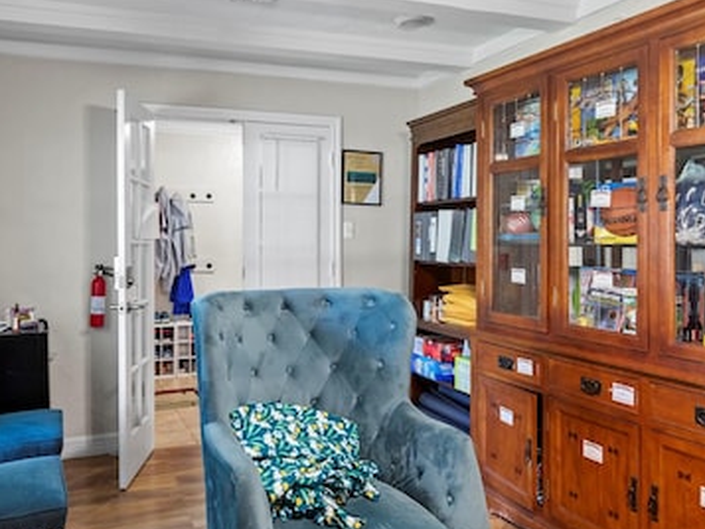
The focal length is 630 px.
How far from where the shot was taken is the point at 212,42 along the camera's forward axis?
10.7 feet

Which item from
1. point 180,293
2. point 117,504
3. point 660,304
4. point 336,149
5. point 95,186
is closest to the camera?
point 660,304

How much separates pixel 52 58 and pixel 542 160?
2.71 metres

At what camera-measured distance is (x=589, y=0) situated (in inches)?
119

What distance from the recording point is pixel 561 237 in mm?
2630

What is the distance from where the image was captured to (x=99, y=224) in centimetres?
356

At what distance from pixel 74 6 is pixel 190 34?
0.58 metres

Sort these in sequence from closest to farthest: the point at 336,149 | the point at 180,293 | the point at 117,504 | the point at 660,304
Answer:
the point at 660,304
the point at 117,504
the point at 336,149
the point at 180,293

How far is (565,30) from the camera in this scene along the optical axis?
3.20m

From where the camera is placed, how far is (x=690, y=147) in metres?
2.18

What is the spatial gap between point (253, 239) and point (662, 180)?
250 cm

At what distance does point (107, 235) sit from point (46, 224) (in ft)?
1.12

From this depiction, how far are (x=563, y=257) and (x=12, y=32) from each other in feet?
9.51

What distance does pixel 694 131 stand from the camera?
214 centimetres

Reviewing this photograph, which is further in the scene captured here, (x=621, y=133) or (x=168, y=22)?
(x=168, y=22)

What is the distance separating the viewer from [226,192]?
567cm

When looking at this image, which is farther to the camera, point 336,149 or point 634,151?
point 336,149

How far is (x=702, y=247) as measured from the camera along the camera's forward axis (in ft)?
7.22

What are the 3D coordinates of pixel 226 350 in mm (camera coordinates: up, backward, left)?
(-282, -2044, 421)

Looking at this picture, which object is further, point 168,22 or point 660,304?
point 168,22

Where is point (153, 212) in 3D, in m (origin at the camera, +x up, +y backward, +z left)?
(0.31, -3.60, 1.18)

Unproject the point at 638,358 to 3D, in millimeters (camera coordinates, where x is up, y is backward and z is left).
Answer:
(-326, -2314, -994)

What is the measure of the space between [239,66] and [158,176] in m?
1.94
